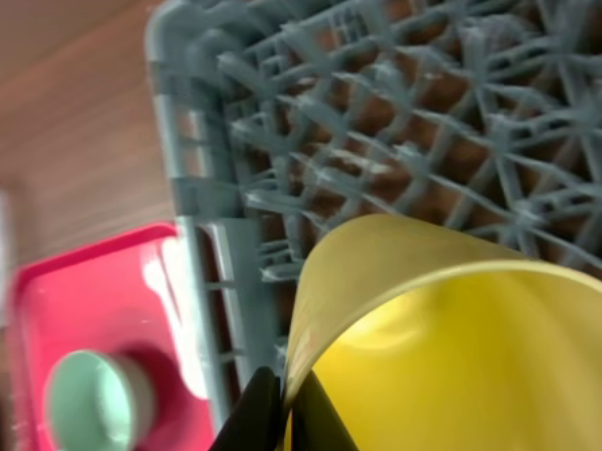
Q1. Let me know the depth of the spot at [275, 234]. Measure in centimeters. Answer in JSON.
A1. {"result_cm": 38.0}

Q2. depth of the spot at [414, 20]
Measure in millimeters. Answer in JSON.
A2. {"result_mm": 331}

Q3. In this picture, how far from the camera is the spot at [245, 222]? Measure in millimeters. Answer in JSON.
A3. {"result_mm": 375}

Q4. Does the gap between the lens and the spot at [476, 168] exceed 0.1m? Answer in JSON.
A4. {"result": true}

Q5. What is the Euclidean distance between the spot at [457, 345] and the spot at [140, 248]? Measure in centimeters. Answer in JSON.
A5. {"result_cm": 36.8}

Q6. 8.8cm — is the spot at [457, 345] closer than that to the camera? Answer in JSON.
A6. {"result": false}

